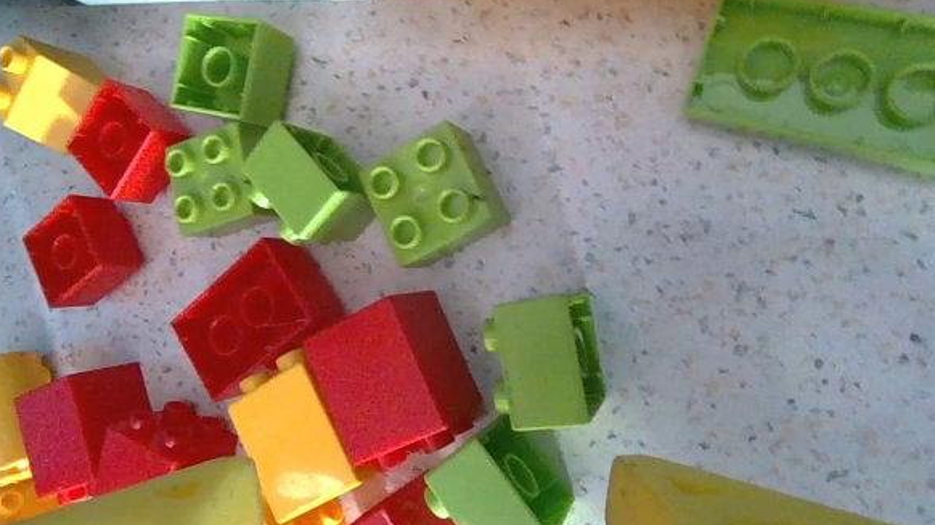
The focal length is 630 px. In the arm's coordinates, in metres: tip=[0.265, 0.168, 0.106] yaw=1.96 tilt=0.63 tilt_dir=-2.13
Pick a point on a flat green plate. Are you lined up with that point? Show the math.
Flat green plate: pixel (815, 82)
Spot straight below the gripper: (536, 407)
Error right in the image ≈ 0.065 m
Error up in the image ≈ 0.078 m
Image right, in the arm's axes = (cos(yaw), sin(yaw)) = (cos(1.96), sin(1.96)) = (-0.379, 0.925)
Image up, in the arm's axes = (-sin(yaw), cos(yaw)) = (-0.925, -0.379)
Move = error right × image right + error up × image up = 0.065 × (-0.379, 0.925) + 0.078 × (-0.925, -0.379) = (-0.097, 0.031) m
Target = tip + move = (0.265, 0.168) + (-0.097, 0.031) = (0.168, 0.199) m
Distance to move = √((-0.097)² + 0.031²) = 0.102 m
Lined up (within 0.02 m)? 0.102 ≥ 0.02, so no
